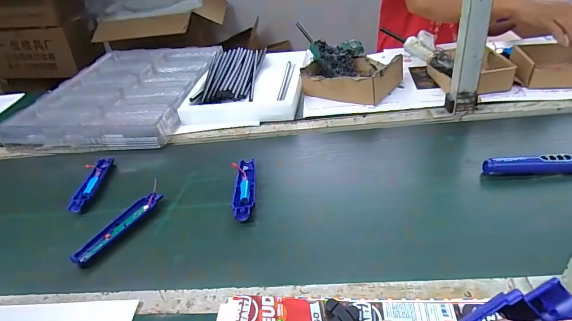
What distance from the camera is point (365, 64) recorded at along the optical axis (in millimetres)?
988

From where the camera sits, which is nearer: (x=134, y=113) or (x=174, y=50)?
(x=134, y=113)

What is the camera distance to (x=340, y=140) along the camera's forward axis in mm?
807

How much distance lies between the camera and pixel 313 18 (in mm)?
2335

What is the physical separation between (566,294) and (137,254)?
57.8 centimetres

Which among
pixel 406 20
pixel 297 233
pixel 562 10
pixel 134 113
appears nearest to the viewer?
pixel 297 233

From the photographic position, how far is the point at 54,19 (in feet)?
6.95

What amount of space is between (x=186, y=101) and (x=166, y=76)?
29.9 cm

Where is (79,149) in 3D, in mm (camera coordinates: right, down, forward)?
(-504, -27, 872)

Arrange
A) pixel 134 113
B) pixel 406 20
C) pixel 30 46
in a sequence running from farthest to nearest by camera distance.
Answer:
pixel 30 46
pixel 406 20
pixel 134 113

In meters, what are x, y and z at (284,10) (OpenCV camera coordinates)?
(-0.010, -0.977, 2.336)

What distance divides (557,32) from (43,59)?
2562 mm

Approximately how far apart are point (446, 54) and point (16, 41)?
243.3 cm

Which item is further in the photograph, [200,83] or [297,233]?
[200,83]

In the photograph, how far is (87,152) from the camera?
0.88 meters

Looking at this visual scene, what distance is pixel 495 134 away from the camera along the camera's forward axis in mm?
773

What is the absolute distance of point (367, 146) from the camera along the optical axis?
80.0 cm

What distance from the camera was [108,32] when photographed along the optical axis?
200.7 centimetres

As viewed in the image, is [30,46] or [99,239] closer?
[99,239]

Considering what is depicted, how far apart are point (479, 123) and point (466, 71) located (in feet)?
0.41

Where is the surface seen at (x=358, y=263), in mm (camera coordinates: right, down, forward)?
(115, 163, 566)

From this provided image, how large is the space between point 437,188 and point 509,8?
0.45 m

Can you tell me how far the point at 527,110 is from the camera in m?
0.76
